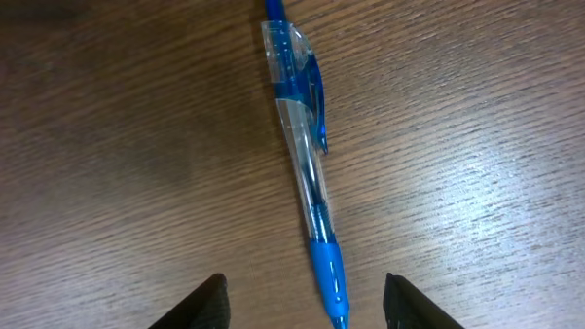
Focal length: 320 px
Are my fingertips within 89 mm of the blue pen @ (293,64)?
Options: Yes | No
Answer: Yes
